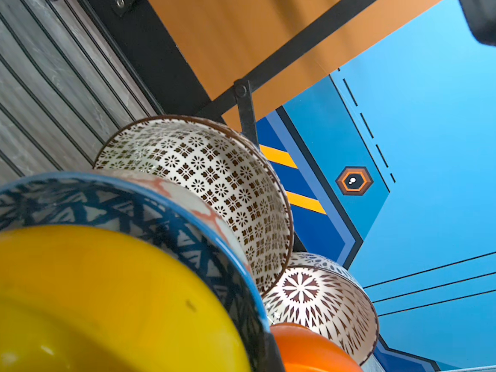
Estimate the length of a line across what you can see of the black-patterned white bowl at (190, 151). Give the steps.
Actual span ≈ 12.5 cm
Edge pixels: (131, 124), (292, 244)
Apparent span = √((292 − 131)² + (244 − 124)²) = 201 px
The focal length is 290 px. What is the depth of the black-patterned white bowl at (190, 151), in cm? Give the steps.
Distance = focal length × actual span / apparent span = 290 × 12.5 / 201 = 18.0 cm
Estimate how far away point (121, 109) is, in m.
0.246
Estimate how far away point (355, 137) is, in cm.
36.2
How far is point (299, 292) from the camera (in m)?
0.284
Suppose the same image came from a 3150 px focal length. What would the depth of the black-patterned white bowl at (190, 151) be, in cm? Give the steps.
Distance = focal length × actual span / apparent span = 3150 × 12.5 / 201 = 195.9 cm
